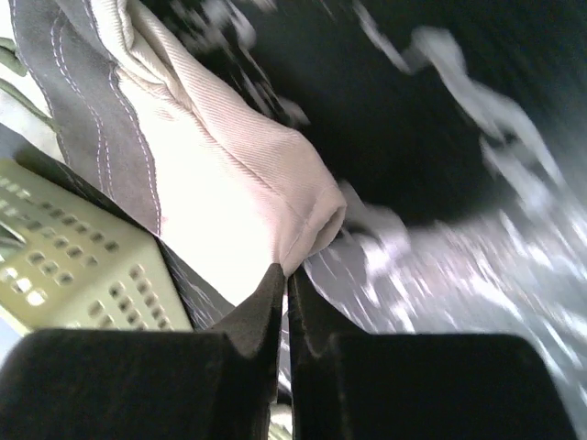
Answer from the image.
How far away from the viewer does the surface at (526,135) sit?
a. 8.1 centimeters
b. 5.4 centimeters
a
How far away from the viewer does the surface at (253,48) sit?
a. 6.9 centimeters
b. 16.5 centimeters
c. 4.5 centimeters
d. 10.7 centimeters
d
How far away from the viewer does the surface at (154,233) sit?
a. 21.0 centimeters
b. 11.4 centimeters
a
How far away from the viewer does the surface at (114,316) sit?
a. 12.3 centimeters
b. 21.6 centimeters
b
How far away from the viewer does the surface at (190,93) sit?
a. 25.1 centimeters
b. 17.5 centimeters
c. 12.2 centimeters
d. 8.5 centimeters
c
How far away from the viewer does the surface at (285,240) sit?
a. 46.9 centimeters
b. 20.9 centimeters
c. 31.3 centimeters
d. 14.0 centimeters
d
